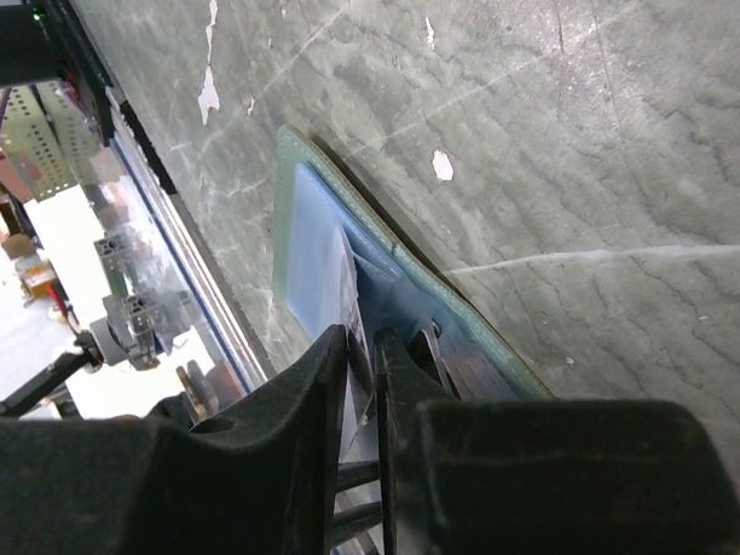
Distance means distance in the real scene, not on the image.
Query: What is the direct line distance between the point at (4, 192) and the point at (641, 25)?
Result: 3352 mm
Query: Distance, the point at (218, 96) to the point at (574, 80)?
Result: 173 mm
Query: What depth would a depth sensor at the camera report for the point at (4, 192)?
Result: 2660 mm
